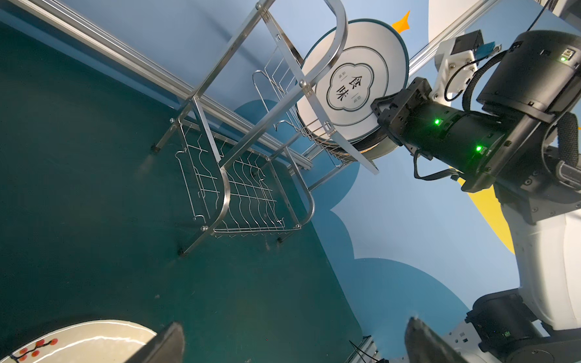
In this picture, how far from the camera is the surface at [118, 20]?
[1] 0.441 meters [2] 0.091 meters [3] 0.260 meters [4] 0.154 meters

1

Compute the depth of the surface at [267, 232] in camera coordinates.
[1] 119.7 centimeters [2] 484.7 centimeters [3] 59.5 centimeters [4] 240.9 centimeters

3

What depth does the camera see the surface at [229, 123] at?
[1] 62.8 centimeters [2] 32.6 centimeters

1

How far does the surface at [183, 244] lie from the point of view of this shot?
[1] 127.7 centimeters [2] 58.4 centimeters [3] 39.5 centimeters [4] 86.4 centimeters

3

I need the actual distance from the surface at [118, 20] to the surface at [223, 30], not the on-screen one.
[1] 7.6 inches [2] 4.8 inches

1

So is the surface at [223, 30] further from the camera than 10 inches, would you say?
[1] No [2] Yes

2

